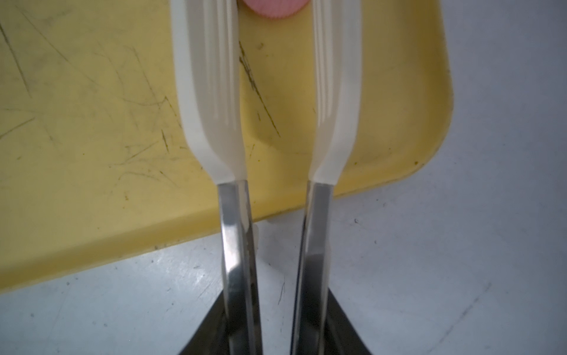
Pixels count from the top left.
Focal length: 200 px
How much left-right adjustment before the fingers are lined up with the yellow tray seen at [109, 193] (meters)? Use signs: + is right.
-0.090
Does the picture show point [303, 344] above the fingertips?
no
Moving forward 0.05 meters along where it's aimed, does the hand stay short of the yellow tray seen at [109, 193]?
no
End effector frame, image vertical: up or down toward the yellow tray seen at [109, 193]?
up
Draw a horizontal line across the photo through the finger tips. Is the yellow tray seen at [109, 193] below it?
no
